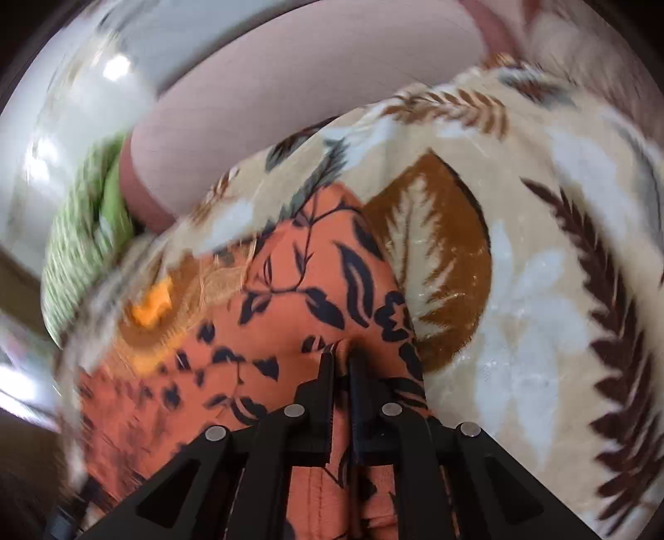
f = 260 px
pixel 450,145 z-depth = 17 centimeters
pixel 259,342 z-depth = 15 centimeters
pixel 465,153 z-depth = 16 centimeters
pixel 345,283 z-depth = 13 centimeters
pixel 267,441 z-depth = 6 centimeters
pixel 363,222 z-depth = 13 centimeters
